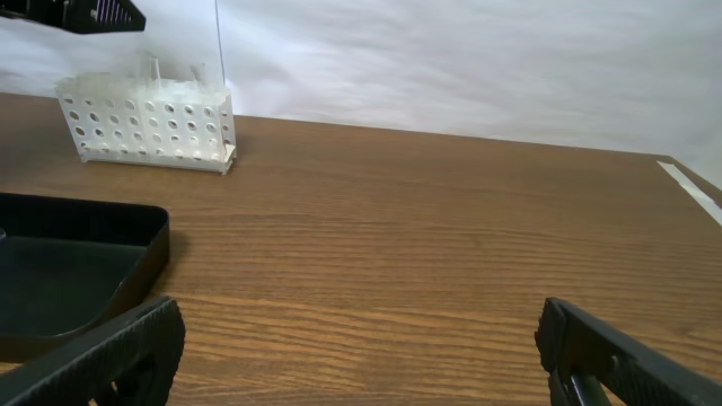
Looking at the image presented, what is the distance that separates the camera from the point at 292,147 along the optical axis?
1.771ft

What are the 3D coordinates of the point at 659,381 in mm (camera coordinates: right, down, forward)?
(50, 29, 61)

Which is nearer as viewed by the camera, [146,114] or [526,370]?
[526,370]

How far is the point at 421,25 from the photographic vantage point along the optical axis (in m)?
0.54

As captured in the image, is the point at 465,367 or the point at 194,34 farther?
the point at 194,34

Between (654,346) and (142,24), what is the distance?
56.2 cm

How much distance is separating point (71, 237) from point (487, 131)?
58.8 cm

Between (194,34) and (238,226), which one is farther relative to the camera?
(194,34)

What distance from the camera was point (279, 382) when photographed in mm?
250

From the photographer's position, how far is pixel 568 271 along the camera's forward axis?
14.79 inches

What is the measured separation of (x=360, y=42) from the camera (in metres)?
0.55

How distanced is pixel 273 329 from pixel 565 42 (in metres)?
0.57

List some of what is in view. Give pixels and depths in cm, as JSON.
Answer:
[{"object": "rack", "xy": [147, 124], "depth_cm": 42.7}]

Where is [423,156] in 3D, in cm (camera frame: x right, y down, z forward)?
(9.7, -7.6, 55.9)

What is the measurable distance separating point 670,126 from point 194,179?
2.485 ft

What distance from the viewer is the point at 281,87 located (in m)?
0.59

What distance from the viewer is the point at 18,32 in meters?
0.55

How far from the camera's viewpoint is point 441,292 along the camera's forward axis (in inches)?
13.16
